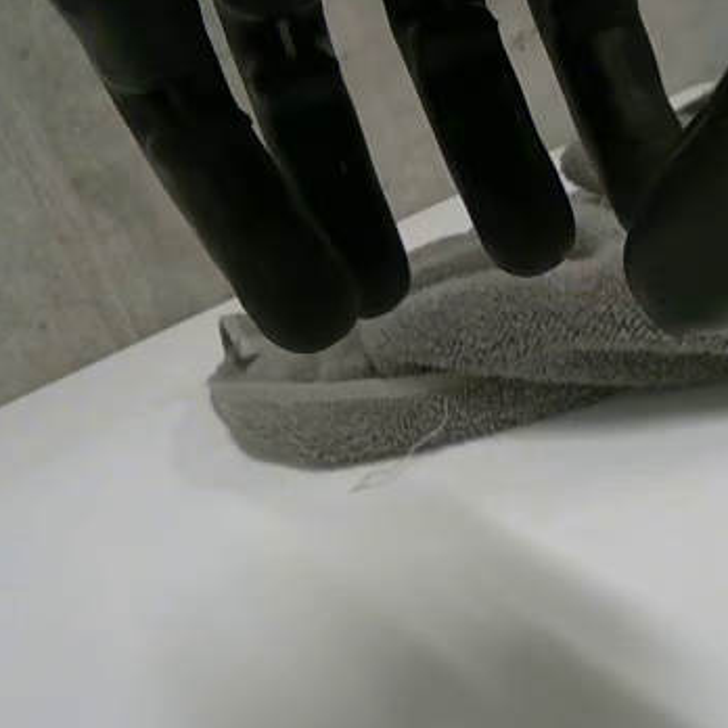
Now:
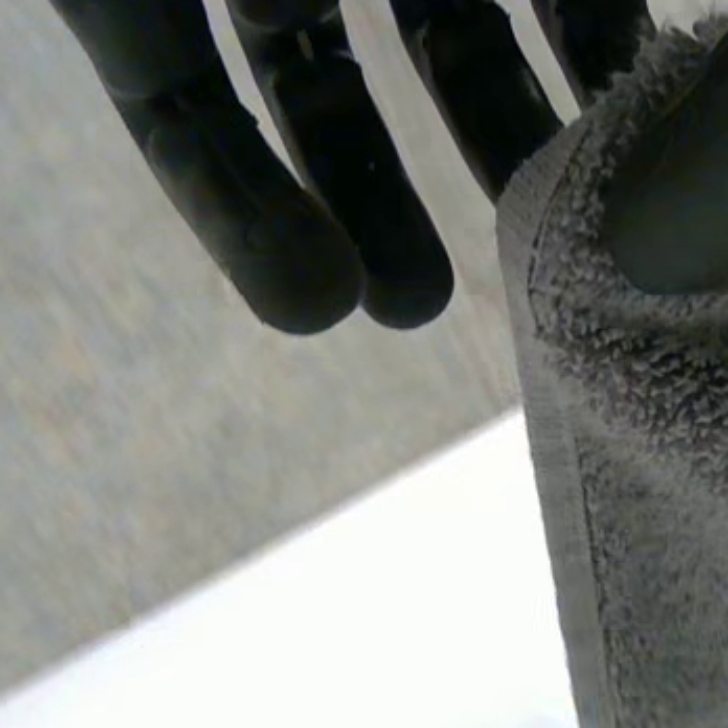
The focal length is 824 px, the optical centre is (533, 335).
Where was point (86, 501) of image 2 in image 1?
out of view
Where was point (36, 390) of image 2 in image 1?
out of view
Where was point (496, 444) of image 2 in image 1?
[104, 377]
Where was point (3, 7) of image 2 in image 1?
out of view
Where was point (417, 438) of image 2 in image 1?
[4, 372]
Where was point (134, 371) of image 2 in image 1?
out of view
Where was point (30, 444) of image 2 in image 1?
out of view
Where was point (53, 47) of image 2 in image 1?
out of view
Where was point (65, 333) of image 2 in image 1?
out of view
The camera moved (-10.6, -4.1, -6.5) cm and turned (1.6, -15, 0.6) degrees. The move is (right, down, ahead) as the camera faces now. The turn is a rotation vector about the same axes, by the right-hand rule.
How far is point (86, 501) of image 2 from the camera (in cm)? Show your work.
Same point in image 1: out of view, so can't triangulate
Depth by eye ≈ 59.4 cm
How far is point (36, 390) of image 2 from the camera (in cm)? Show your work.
Same point in image 1: out of view, so can't triangulate
Depth by eye ≈ 57.1 cm
